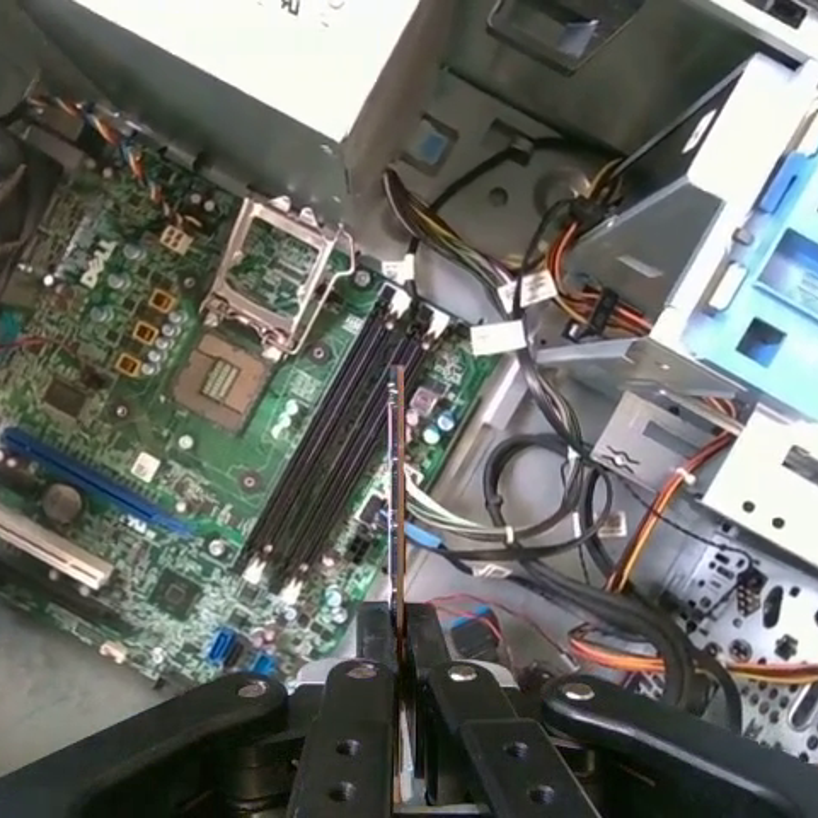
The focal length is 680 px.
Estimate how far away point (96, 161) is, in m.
0.335
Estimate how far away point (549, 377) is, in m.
0.333
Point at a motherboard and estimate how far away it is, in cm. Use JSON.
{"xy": [166, 484], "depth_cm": 34.9}
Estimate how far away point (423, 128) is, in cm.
34.2
